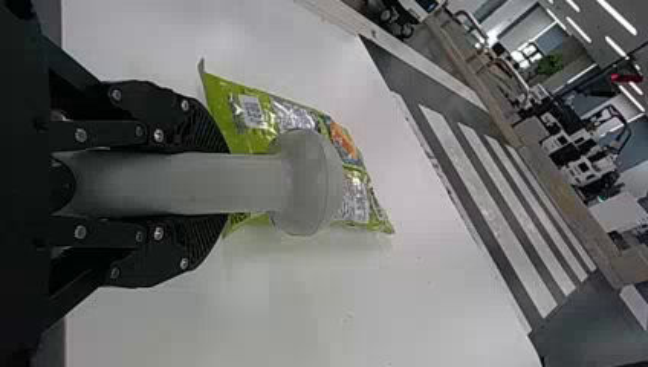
* **farther from camera (pixel [540, 60] vs pixel [443, 61]):** pixel [540, 60]
* **estimated 3D distance, pixel [277, 248] to pixel [482, 341]:** 1.1 ft
* **pixel [538, 224] distance from viewpoint:** 13.5 ft
